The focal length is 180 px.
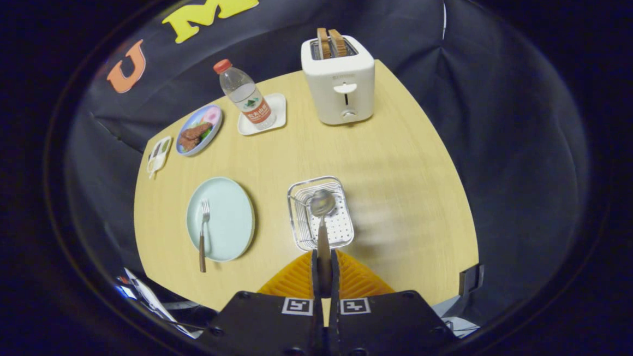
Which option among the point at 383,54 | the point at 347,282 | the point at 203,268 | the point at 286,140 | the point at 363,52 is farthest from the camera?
the point at 383,54

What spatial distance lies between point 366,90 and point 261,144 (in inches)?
10.69

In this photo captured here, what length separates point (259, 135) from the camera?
1.356 ft

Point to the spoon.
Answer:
(322, 216)

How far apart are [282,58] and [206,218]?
65.3 centimetres

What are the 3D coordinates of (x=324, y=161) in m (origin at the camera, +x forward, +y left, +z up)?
(0.352, -0.016, 0.038)

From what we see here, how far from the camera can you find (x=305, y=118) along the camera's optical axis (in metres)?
0.402

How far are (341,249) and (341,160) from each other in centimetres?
19.5

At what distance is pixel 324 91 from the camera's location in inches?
10.38

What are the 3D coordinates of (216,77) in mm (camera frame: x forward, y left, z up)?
(505, 413, 461)

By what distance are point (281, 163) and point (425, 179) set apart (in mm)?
299

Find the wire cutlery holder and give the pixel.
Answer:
(343, 235)

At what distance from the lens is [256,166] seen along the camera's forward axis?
0.381 metres

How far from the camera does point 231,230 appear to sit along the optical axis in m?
0.328

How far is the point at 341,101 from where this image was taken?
285 mm

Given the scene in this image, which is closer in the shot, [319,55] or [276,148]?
[319,55]

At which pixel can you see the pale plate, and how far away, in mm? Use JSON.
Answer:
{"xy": [232, 224], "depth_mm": 333}

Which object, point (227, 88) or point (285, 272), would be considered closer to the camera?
point (285, 272)

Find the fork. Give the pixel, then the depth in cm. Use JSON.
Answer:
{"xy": [202, 254], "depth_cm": 27.6}

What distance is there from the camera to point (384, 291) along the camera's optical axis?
0.071m

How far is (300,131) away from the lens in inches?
15.41
